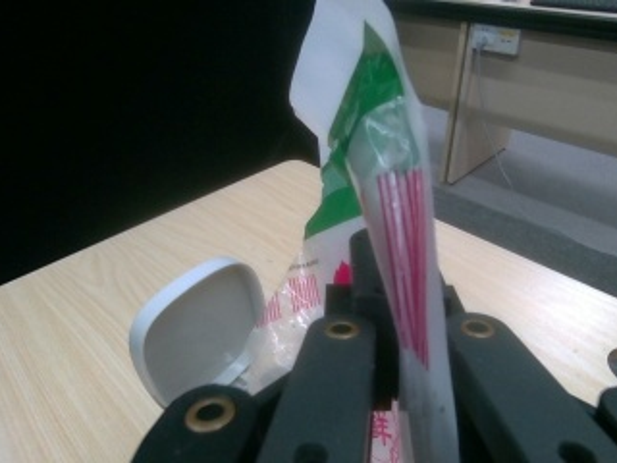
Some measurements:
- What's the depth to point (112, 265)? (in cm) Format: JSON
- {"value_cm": 50.4}
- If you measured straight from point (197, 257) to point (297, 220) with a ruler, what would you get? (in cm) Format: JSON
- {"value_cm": 13.6}
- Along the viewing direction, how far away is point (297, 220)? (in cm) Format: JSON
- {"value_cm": 56.1}
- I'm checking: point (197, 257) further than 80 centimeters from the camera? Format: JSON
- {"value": false}
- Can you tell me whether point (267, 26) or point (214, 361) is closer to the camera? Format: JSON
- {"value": "point (214, 361)"}
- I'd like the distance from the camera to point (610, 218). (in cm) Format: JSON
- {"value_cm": 163.7}
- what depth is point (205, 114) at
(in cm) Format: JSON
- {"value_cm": 98.7}
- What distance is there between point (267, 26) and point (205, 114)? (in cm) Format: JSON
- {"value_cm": 27.0}
